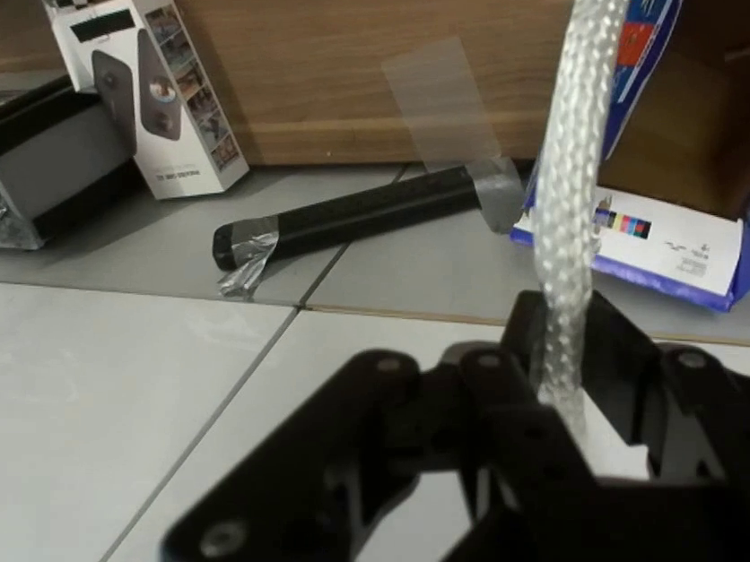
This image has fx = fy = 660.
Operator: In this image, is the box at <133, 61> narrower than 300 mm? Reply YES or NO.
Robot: YES
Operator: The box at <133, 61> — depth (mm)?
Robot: Measured from the camera, the box at <133, 61> is 725 mm away.
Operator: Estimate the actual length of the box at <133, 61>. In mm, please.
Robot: In real life, the box at <133, 61> is about 230 mm long.
